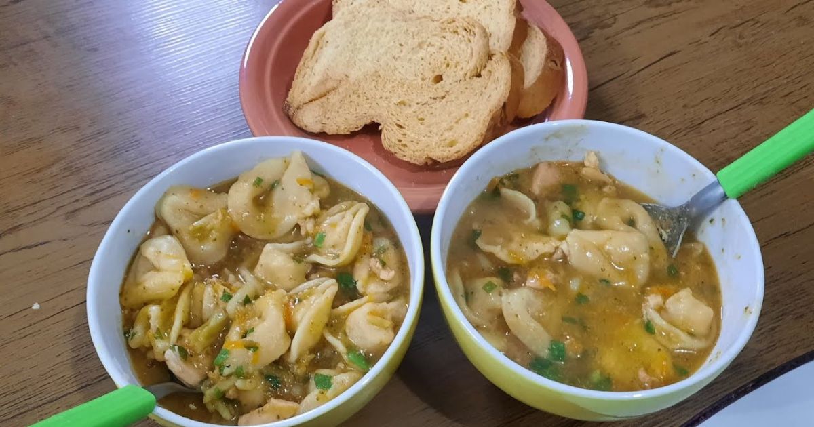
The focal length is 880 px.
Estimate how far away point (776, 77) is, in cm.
50.3
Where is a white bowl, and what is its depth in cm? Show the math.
Position in the image: (643, 176)
Edges: (455, 174), (750, 333)
Span in the image = √((750 − 455)² + (333 − 174)²) = 335 px
Physical span ≈ 14.0 cm
Distance from the camera = focal length × physical span / span in the image = 880 × 14.0 / 335 = 36.8 cm
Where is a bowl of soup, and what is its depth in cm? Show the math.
Position in the image: (591, 272)
Edges: (443, 198), (743, 345)
Span in the image = √((743 − 443)² + (345 − 198)²) = 334 px
Physical span ≈ 14.0 cm
Distance from the camera = focal length × physical span / span in the image = 880 × 14.0 / 334 = 36.9 cm
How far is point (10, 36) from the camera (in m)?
0.52
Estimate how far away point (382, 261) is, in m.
0.38
